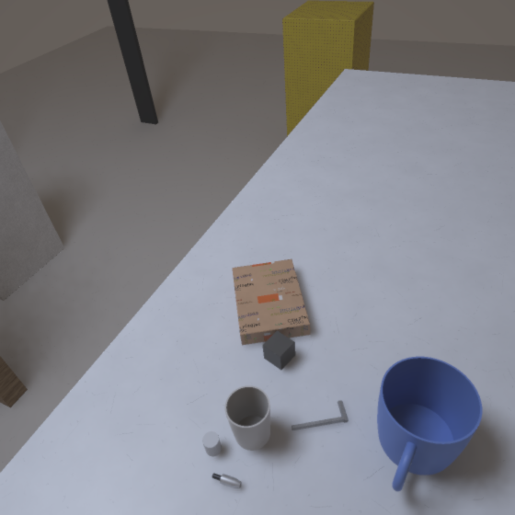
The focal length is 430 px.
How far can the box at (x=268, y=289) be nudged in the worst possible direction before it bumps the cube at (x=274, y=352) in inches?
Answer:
0.3
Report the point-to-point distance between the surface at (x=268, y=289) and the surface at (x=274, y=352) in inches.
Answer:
4.7
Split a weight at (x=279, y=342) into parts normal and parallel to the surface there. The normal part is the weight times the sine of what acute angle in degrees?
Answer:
90
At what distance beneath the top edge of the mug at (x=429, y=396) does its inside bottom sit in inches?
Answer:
3.4
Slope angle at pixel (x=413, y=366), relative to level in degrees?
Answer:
89
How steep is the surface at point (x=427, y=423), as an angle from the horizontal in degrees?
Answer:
0
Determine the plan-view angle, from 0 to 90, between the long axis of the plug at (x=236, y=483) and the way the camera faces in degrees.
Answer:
66
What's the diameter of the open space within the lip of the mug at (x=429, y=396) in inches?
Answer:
3.7
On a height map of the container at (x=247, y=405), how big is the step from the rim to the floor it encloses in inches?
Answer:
2.3
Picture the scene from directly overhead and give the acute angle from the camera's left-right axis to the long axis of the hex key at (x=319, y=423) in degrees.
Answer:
8
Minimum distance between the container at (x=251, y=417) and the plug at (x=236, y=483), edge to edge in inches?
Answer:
1.3
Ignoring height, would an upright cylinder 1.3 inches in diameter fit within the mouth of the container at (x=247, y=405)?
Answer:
yes
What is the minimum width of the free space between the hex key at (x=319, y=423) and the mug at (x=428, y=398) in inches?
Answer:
1.3
